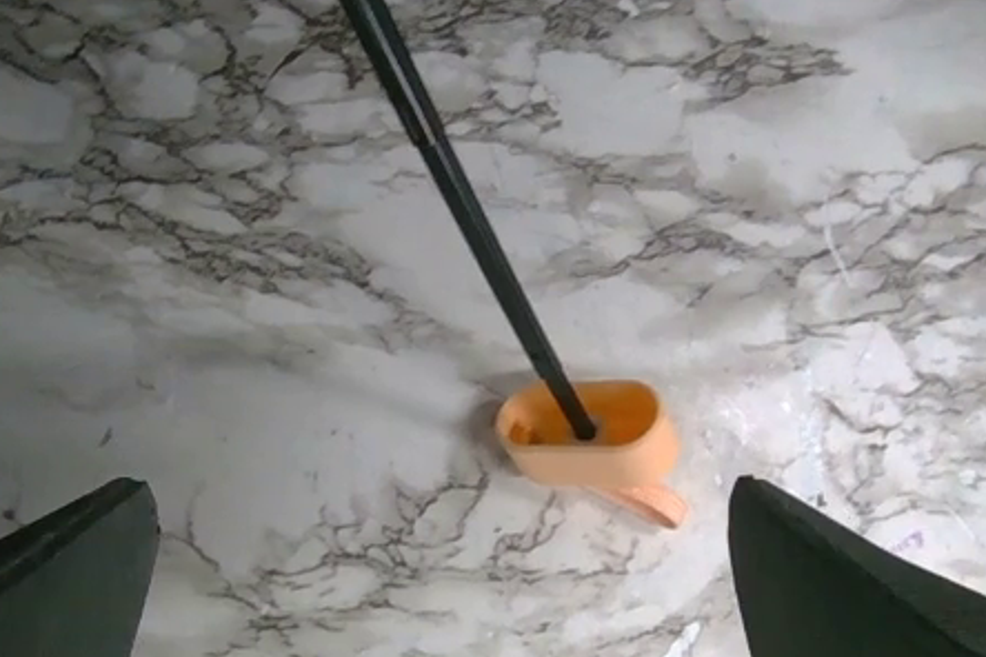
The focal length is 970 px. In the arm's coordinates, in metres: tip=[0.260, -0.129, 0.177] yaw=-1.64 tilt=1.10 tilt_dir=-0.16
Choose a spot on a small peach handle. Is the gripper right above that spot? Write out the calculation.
Small peach handle: at (645, 498)
Spot straight below the gripper: (360, 548)
Gap right in the image ≈ 0.091 m
Gap up in the image ≈ 0.016 m
Image right, in the arm's axes = (cos(yaw), sin(yaw)) = (cos(-1.64), sin(-1.64)) = (-0.069, -0.998)
Image up, in the arm's axes = (-sin(yaw), cos(yaw)) = (0.998, -0.069)
Move = gap right * image right + gap up * image up = 0.091 * (-0.069, -0.998) + 0.016 * (0.998, -0.069) = (0.010, -0.092) m
New position = tip + move = (0.260, -0.129) + (0.010, -0.092) = (0.270, -0.221) m
Length of the move = sqrt(0.010^2 + (-0.092)^2) = 0.093 m
Lined up (within 0.02 m)? 0.093 >= 0.02, so no
